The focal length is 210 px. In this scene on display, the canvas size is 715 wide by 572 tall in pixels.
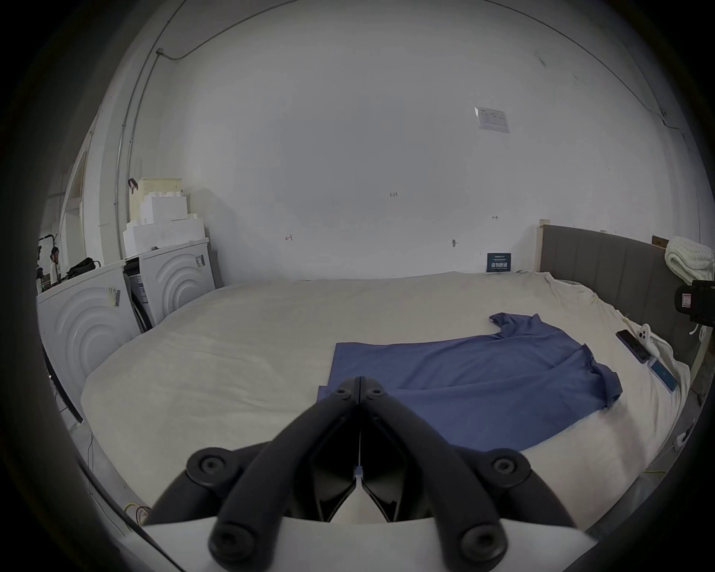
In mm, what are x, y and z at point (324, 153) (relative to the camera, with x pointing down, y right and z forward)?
(-766, -193, 1055)

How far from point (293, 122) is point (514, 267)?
1655 mm

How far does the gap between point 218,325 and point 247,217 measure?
0.858 metres

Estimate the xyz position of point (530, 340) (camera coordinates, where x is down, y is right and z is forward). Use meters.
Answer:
(0.142, 0.456, 0.426)

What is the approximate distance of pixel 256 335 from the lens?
0.597m

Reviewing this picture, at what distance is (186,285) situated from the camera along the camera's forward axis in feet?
3.267

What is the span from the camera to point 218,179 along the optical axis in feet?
3.817

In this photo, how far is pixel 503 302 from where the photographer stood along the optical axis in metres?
0.672

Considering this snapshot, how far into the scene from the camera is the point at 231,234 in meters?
1.274

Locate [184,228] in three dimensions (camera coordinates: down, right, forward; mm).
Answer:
(-370, -1103, 1011)

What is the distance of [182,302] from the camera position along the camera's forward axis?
3.120 ft

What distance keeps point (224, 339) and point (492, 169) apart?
5.023 feet

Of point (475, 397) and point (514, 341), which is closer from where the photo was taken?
point (475, 397)

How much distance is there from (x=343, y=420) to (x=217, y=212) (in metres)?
1.645

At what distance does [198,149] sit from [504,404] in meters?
2.152

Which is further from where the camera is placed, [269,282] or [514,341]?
[269,282]

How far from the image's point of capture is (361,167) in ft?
3.473

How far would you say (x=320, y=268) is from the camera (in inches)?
49.72

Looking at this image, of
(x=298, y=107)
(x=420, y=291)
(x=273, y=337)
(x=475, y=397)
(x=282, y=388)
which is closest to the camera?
(x=475, y=397)

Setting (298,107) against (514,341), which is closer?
(514,341)

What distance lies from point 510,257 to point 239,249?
1.783 metres

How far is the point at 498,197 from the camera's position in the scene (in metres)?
0.996

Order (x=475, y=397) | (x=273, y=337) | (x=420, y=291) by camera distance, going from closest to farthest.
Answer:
1. (x=475, y=397)
2. (x=273, y=337)
3. (x=420, y=291)
